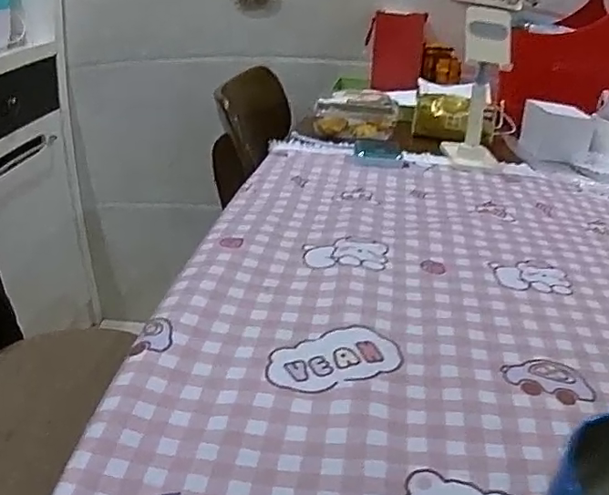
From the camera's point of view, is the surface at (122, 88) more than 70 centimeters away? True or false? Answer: True
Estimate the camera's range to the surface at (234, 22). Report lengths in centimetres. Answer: 125 centimeters
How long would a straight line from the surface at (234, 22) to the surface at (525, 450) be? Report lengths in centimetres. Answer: 119 centimeters
